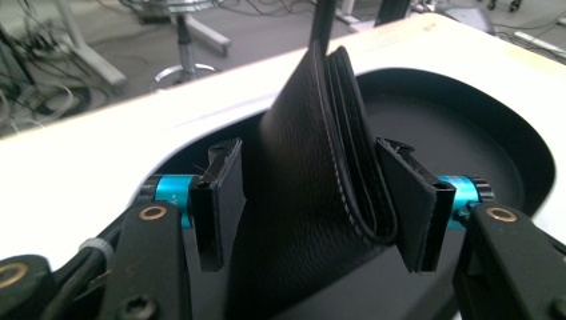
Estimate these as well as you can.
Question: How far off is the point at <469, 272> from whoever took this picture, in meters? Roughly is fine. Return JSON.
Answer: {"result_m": 0.07}

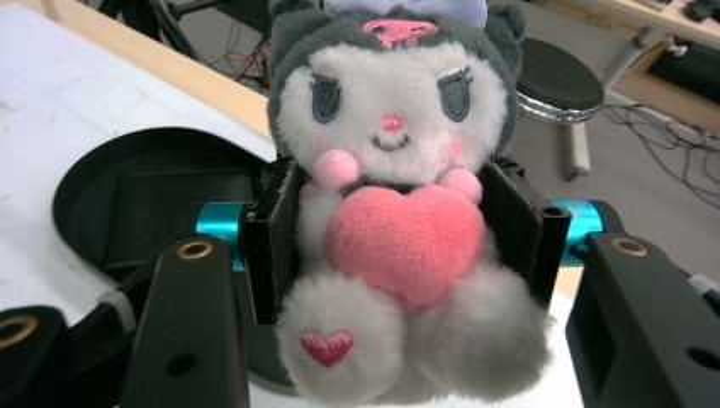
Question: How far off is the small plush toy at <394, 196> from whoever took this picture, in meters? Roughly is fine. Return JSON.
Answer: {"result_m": 0.09}

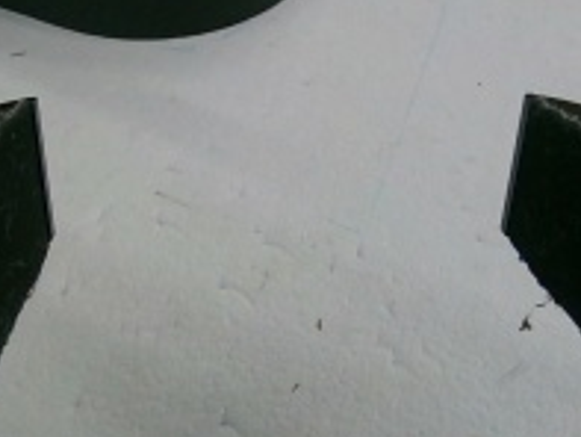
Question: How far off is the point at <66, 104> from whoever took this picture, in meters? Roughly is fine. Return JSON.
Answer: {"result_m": 0.22}

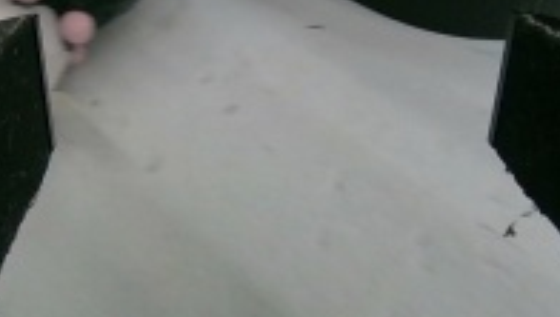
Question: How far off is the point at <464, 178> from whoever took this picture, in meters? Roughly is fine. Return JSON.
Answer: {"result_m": 0.20}

